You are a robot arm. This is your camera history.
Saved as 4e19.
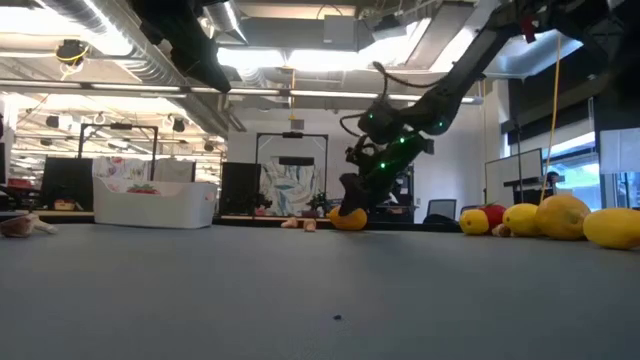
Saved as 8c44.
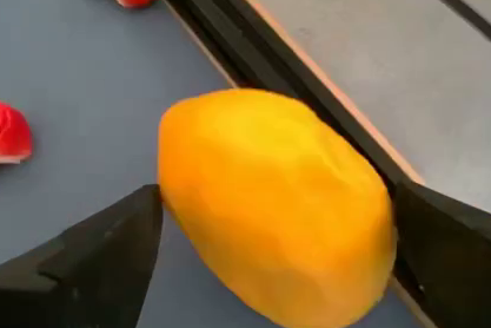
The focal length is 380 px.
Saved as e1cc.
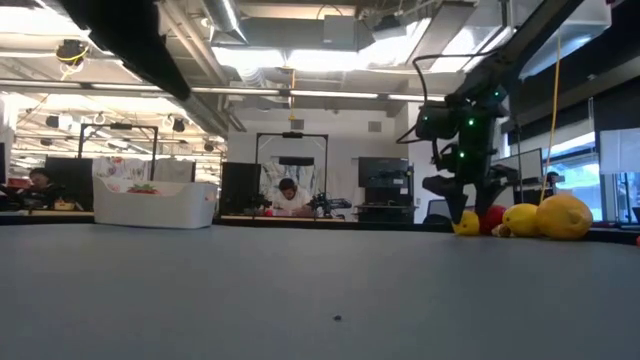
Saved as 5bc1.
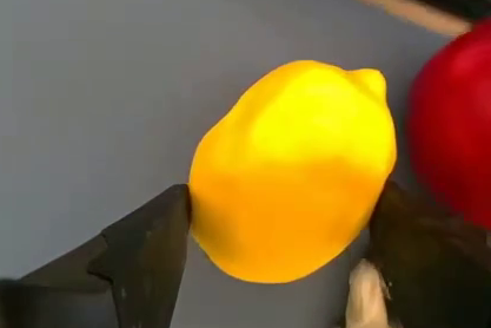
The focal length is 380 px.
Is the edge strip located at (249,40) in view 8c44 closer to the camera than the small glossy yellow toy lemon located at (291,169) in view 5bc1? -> No.
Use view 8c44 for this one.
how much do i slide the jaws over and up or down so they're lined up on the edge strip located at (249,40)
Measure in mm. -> Left 5 mm, up 38 mm.
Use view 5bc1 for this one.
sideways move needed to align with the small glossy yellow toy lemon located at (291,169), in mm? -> Right 3 mm.
